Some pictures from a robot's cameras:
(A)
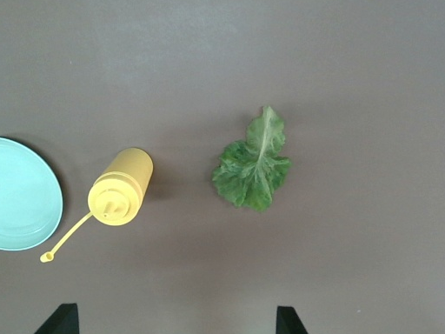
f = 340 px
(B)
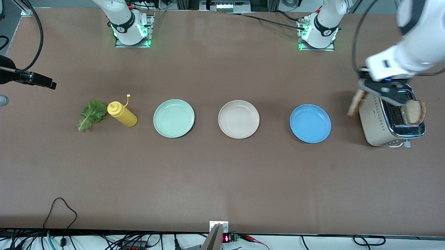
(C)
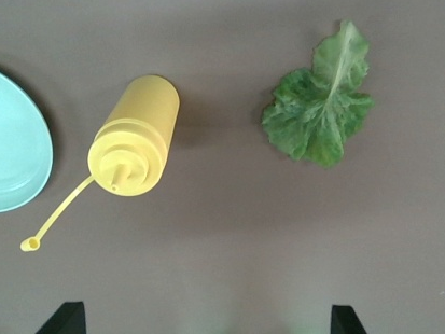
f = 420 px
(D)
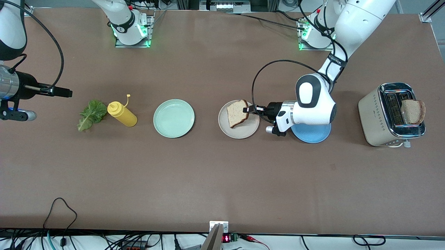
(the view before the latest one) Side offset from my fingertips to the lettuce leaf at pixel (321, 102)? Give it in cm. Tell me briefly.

Maybe 10.7 centimetres to the right.

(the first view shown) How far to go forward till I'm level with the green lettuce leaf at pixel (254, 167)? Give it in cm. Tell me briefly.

About 38.6 centimetres, forward only.

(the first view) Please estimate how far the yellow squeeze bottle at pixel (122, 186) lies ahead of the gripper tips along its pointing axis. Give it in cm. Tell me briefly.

24.0 centimetres.

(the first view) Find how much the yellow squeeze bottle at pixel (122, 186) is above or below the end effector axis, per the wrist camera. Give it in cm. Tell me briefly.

3.9 centimetres up in the tool frame.

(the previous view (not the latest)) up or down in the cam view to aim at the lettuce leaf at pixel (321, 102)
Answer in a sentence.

Move up in the image.

